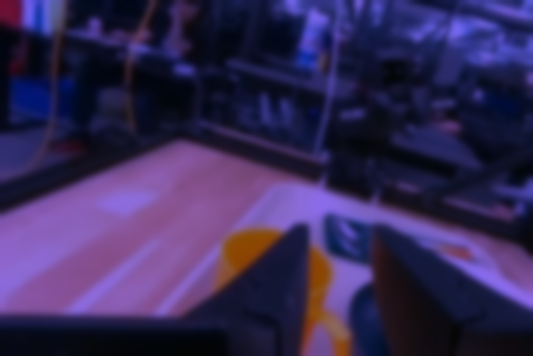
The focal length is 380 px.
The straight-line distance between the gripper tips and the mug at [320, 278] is 19.2 centimetres.
